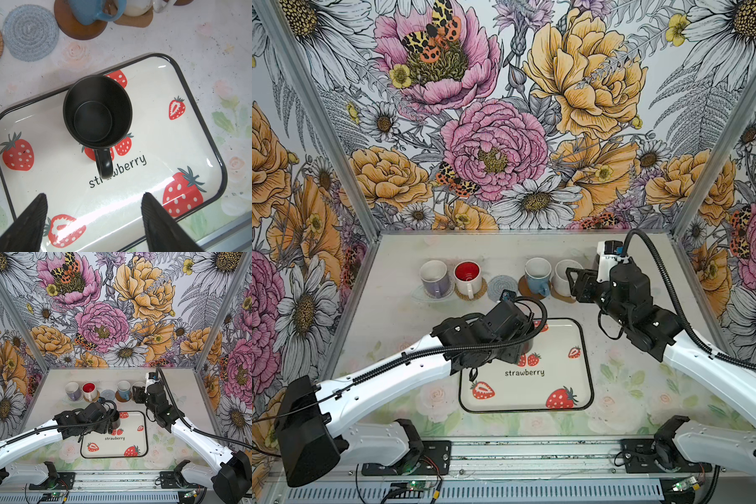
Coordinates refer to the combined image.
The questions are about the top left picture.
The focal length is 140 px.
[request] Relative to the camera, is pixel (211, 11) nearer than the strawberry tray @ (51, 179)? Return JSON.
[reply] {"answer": false}
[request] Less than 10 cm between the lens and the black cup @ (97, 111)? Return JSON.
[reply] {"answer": false}
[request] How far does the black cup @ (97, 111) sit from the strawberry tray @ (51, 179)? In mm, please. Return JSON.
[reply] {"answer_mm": 134}
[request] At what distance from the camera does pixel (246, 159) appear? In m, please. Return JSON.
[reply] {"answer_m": 0.333}
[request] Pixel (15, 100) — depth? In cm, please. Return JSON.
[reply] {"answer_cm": 21.7}
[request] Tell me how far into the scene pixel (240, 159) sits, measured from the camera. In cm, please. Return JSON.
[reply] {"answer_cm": 32.9}
